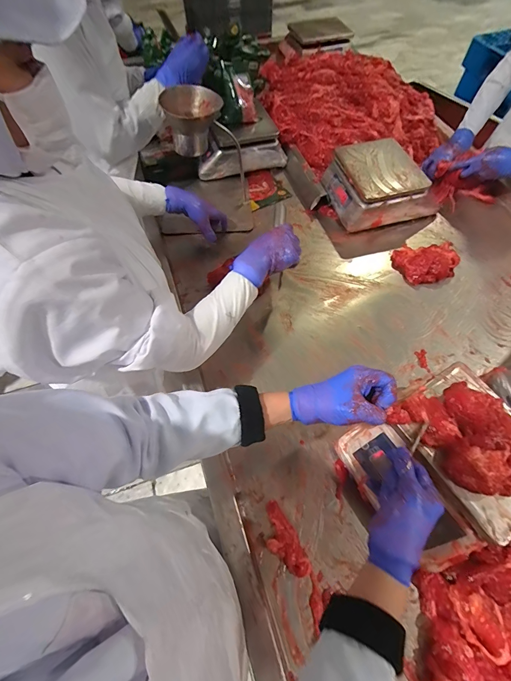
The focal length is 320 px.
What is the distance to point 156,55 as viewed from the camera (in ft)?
3.944

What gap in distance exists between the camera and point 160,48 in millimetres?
1190

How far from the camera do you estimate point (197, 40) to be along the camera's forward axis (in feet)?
2.478

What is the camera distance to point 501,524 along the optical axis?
1.354 ft

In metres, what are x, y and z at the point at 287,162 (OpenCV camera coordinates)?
(0.103, -0.565, 1.015)

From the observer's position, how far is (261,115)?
938mm

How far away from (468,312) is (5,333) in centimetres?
88.0

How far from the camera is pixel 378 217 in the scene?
84.7 cm

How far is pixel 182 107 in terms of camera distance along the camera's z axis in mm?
755

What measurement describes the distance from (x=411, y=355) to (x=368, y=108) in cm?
82.1

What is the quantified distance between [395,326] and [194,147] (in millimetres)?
648

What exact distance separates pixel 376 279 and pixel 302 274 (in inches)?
7.43

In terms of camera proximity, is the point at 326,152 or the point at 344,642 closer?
the point at 344,642

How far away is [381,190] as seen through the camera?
80.8 cm

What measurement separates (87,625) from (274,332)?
1.964 feet

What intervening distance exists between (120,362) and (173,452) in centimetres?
14.8

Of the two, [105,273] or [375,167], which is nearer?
[105,273]

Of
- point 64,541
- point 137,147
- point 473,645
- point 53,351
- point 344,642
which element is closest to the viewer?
point 64,541

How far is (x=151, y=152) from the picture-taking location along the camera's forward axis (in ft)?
3.315

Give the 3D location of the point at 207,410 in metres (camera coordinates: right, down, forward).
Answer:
(-0.059, 0.085, 0.389)

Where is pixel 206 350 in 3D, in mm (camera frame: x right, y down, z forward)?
(-80, 16, 517)

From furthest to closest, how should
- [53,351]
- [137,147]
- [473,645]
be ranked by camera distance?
[137,147]
[473,645]
[53,351]

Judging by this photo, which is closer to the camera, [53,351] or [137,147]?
[53,351]
